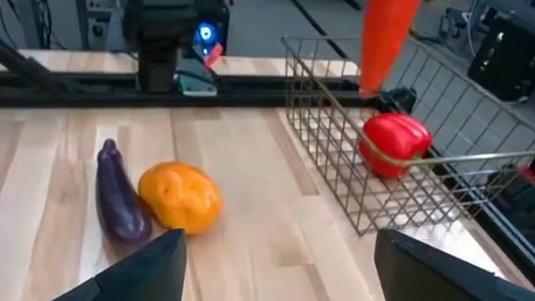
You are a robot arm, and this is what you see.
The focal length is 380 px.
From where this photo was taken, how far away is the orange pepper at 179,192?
358mm.

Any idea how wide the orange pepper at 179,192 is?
86mm.

